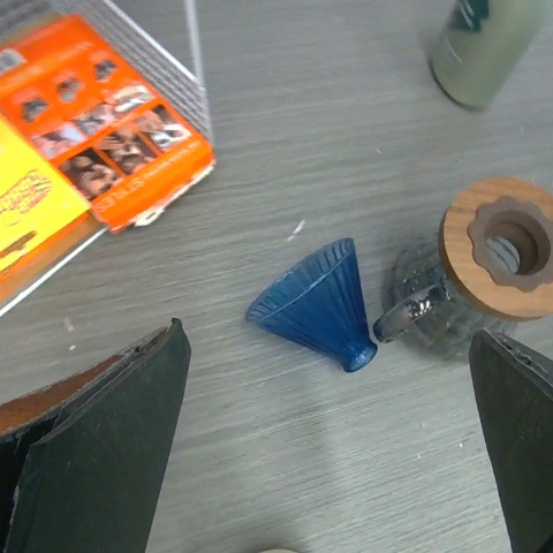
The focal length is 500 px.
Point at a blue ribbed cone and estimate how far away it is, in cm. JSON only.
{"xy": [310, 310], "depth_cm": 34.7}
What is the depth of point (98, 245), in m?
0.386
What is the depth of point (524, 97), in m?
0.517
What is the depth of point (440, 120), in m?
0.488
